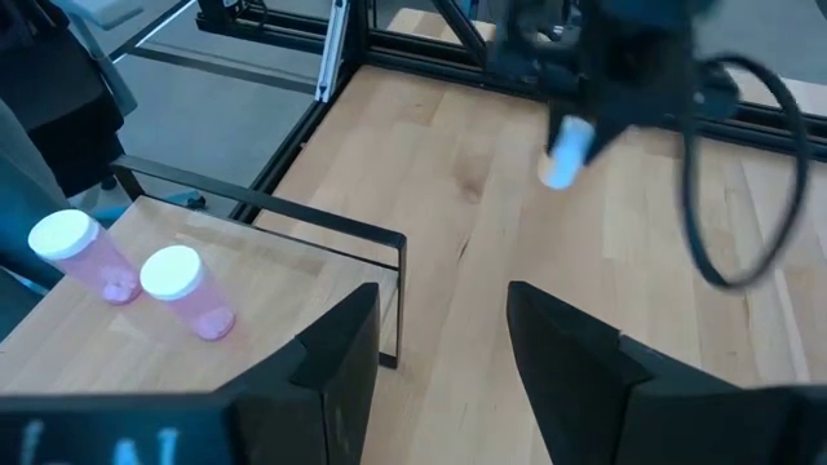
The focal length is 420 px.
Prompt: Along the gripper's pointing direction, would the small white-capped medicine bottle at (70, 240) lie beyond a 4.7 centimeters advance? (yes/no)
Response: yes

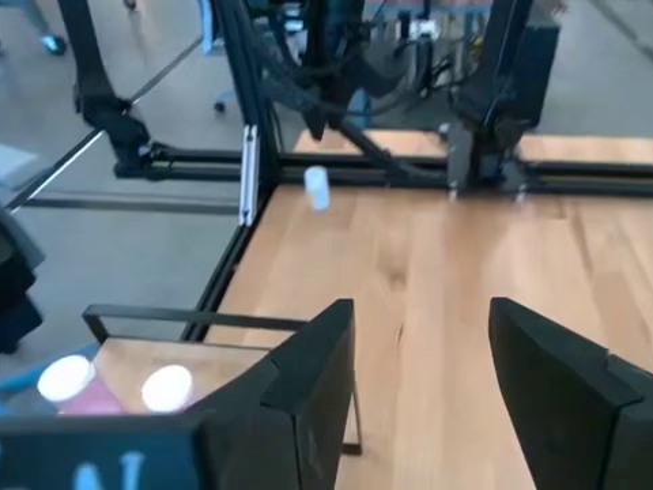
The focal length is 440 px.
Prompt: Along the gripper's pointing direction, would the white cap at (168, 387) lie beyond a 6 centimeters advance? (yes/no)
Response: yes

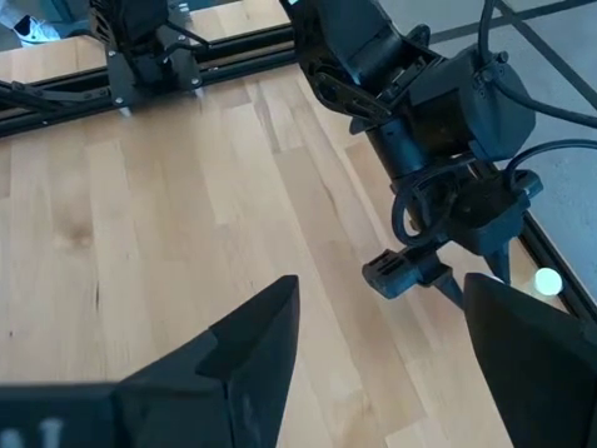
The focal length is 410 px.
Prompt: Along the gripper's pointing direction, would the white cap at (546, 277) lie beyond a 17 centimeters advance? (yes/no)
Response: yes

